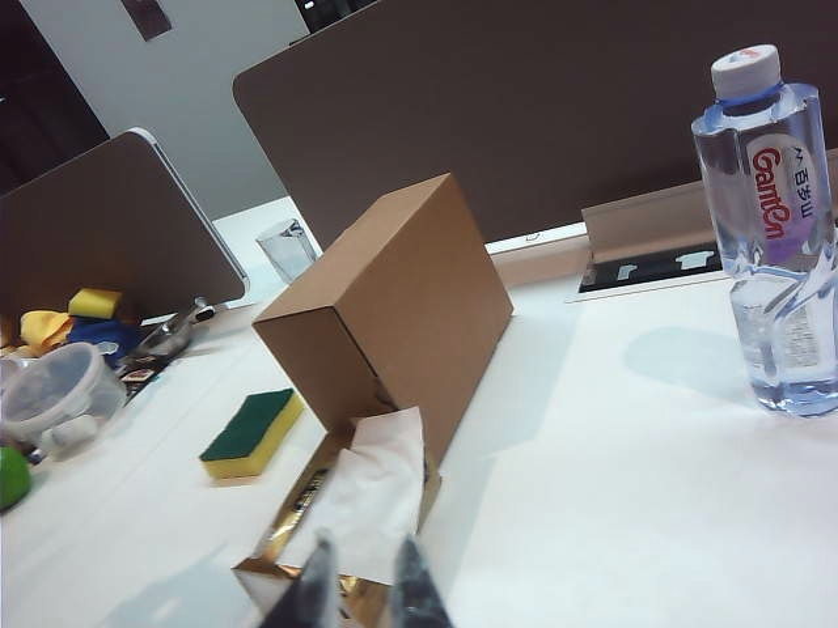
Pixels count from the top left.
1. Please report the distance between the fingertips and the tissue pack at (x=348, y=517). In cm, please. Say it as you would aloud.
Thirty-three centimetres.
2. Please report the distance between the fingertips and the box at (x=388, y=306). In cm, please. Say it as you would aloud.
Thirty-eight centimetres.
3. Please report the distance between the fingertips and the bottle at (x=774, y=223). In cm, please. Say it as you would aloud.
Thirty-two centimetres.
